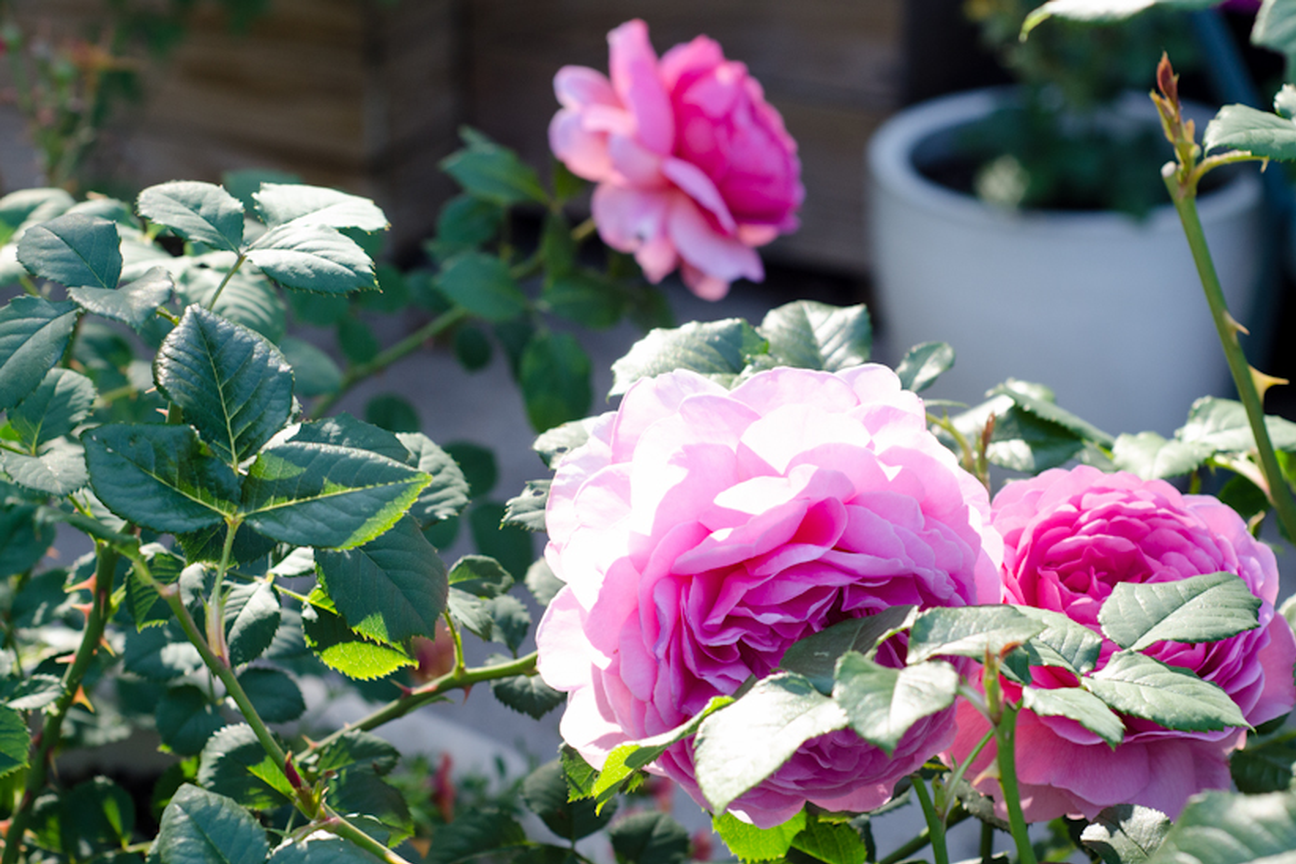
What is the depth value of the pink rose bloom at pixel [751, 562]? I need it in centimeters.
Looks like 38 cm.
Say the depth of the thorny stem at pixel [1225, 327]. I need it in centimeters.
44 cm from the camera.
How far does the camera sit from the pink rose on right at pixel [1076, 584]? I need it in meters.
Around 0.43 m.
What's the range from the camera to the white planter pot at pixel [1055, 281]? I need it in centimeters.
143 cm, roughly.
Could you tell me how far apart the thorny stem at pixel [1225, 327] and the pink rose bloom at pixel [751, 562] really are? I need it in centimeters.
Roughly 15 cm.
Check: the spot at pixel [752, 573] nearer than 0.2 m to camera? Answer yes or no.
no
